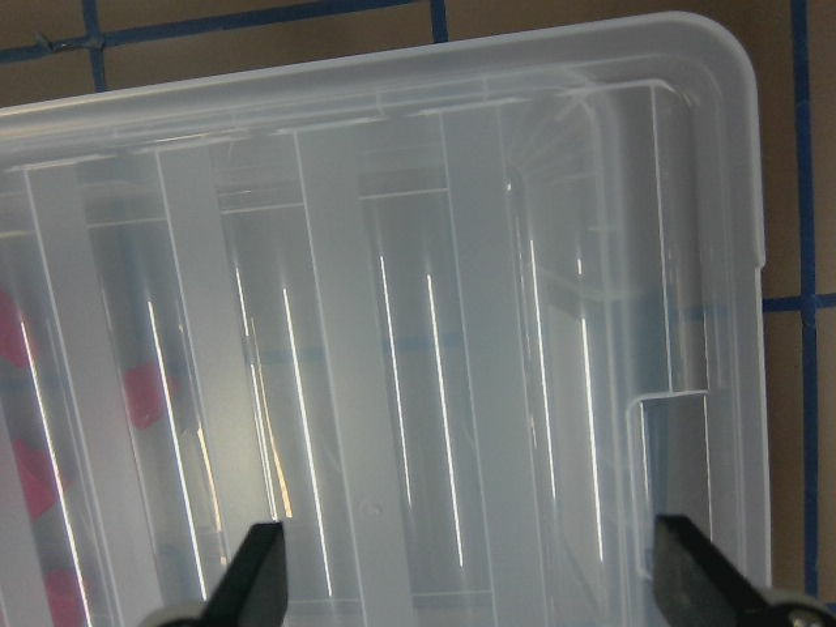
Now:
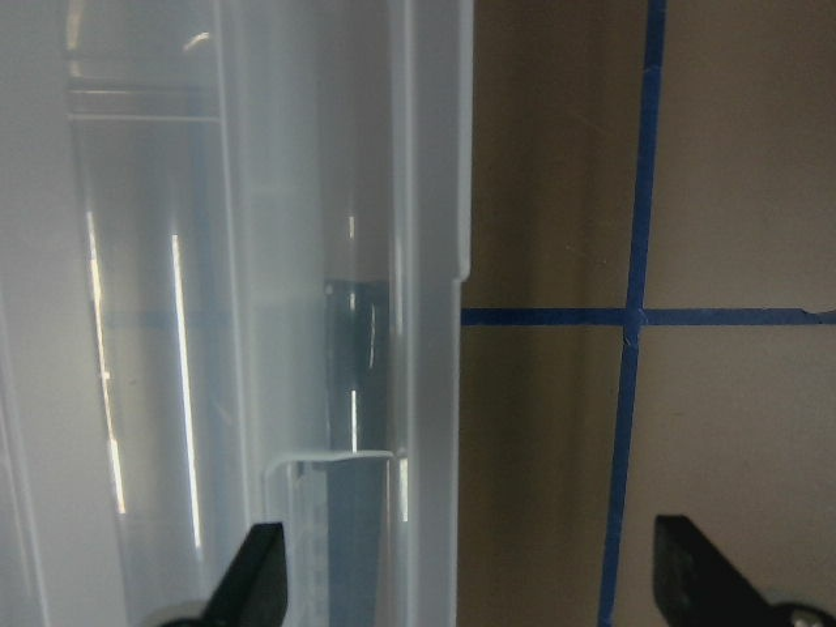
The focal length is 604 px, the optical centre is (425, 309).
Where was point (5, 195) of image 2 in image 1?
[321, 261]
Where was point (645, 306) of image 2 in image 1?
[818, 292]
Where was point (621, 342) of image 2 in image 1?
[800, 324]
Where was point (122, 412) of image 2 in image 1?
[407, 415]
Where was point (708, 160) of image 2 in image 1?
out of view
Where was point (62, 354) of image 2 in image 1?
[362, 375]
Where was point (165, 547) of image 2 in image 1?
[442, 522]
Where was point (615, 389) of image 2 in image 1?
[800, 364]
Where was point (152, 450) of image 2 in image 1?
[430, 443]
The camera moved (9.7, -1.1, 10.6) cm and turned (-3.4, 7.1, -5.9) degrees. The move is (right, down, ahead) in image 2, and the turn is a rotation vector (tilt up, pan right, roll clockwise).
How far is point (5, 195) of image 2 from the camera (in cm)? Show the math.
Same point in image 1: (321, 261)
Lens distortion: small
With the camera's turn undone = (321, 261) rotated by (3.4, -7.1, 5.9) degrees = (249, 208)
Parallax in x = 249 - 5 = 244 px
Pixels from centre = 249 - 425 = -176 px
Depth = (focal length · move right - pixels from centre · move ahead) / parallax = (604 · 9.7 - (-176) · 10.6) / 244 = (5858.8 - (-1865.6)) / 244 = 7724.4 / 244 = 31.7 cm
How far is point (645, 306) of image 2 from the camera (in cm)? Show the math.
Same point in image 1: (818, 292)
Lens distortion: small
With the camera's turn undone = (818, 292) rotated by (3.4, -7.1, 5.9) degrees = (721, 293)
Parallax in x = 721 - 645 = 76 px
Pixels from centre = 721 - 425 = 296 px
Depth = (focal length · move right - pixels from centre · move ahead) / parallax = (604 · 9.7 - 296 · 10.6) / 76 = (5858.8 - 3137.6) / 76 = 2721.2 / 76 = 35.8 cm
